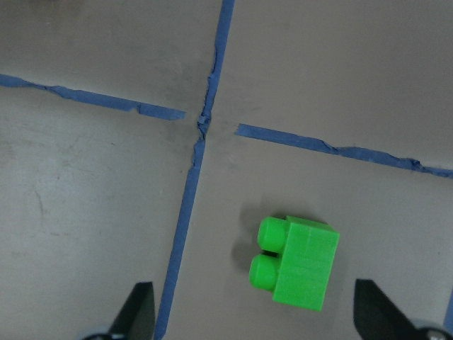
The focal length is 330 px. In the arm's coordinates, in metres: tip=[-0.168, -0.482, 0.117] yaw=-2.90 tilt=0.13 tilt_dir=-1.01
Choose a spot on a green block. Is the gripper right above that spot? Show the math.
Green block: pixel (296, 274)
Where the gripper would land: (248, 239)
Offset right in the image ≈ 0.035 m
Offset up in the image ≈ -0.020 m
Image right, in the arm's axes = (cos(yaw), sin(yaw)) = (cos(-2.90), sin(-2.90)) = (-0.971, -0.239)
Image up, in the arm's axes = (-sin(yaw), cos(yaw)) = (0.239, -0.971)
Move = offset right · image right + offset up · image up = 0.035 · (-0.971, -0.239) + (-0.020) · (0.239, -0.971) = (-0.039, 0.011) m
New position = tip + move = (-0.168, -0.482) + (-0.039, 0.011) = (-0.207, -0.471) m
Length of the move = √((-0.039)² + 0.011²) = 0.041 m
Lined up (within 0.02 m)? 0.041 ≥ 0.02, so no
